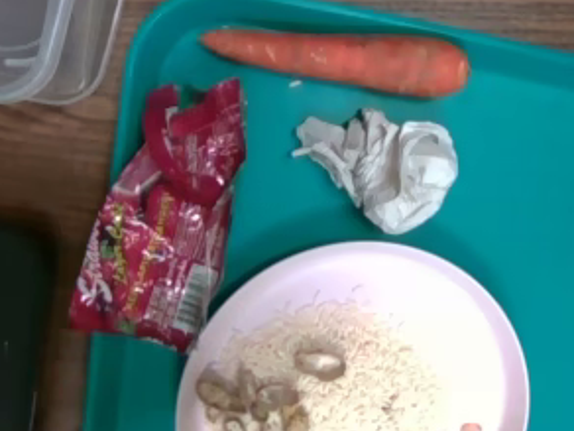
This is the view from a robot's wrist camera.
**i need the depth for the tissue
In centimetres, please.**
30.3

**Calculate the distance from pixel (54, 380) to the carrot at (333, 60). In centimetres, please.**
21.4

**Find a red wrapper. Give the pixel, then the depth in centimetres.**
(156, 211), 31.1 cm

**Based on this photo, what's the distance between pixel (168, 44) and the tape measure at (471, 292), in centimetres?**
Not found.

